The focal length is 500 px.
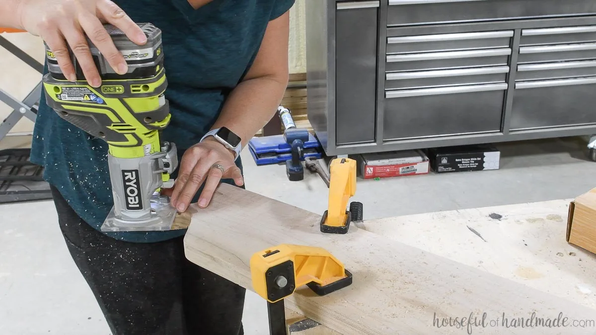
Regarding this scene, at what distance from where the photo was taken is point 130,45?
689mm

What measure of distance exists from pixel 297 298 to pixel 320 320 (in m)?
0.04

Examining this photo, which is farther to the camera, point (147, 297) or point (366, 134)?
point (366, 134)

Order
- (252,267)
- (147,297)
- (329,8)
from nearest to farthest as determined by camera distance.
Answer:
(252,267)
(147,297)
(329,8)

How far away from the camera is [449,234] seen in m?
1.21

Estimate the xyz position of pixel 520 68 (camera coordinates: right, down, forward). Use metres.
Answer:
(1.20, -0.54, 2.72)

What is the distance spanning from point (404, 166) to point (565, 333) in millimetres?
2245

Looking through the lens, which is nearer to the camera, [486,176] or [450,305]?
[450,305]

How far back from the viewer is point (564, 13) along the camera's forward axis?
8.70 feet

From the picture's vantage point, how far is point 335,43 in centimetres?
252

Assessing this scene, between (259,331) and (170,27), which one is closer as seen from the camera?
(170,27)

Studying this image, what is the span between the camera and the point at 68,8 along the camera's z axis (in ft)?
2.10

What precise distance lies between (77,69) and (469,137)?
2.49m

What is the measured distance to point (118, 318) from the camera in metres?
1.05

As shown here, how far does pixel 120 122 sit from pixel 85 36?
5.9 inches

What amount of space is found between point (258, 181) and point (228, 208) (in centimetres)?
188

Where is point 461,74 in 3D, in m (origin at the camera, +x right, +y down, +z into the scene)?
(0.86, -0.49, 2.67)

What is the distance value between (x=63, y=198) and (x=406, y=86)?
2035 millimetres

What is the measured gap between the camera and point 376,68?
260 centimetres

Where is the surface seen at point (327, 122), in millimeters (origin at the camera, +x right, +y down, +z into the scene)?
(155, -241, 2688)

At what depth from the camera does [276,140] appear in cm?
312

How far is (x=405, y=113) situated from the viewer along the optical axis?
2750 mm

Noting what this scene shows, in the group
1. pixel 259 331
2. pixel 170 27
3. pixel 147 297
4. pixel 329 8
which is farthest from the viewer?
pixel 329 8
